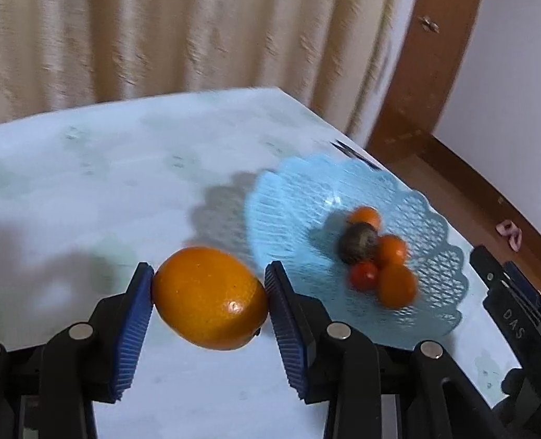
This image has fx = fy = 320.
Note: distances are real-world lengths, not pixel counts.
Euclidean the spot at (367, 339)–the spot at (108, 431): 17.7 cm
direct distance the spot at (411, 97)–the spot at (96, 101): 166.4 cm
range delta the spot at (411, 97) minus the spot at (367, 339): 156.5 cm
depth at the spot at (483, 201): 203.9 cm
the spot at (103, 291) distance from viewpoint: 22.2 cm
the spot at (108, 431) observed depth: 15.2 cm
